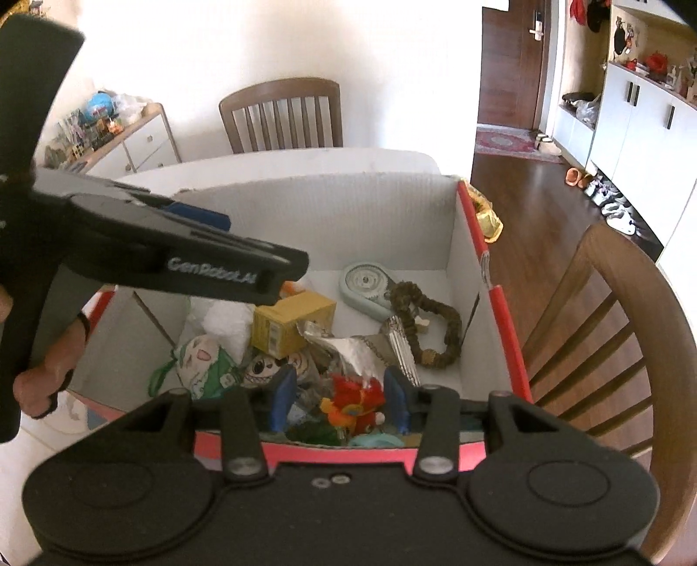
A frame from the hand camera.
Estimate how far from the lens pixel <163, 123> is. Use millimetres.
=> 1095 millimetres
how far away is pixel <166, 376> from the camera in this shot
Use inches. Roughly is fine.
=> 10 inches
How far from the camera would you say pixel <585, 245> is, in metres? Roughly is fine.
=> 0.37 metres
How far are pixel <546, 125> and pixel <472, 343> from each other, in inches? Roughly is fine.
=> 117 inches
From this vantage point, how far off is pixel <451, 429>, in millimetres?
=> 72 millimetres
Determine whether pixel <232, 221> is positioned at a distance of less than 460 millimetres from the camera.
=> yes
